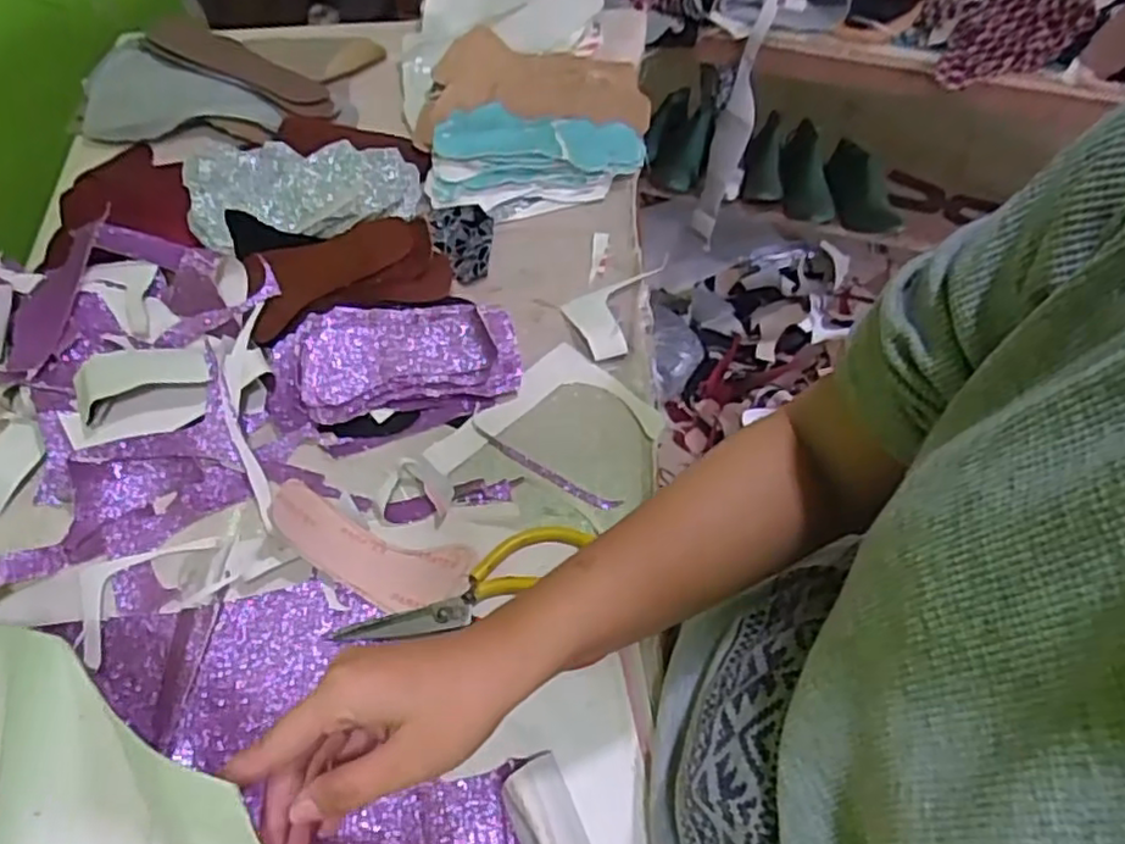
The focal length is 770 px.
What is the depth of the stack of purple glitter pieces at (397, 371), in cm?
65.2
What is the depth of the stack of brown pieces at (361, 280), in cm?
68.2
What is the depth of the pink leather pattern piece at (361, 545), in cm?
57.4
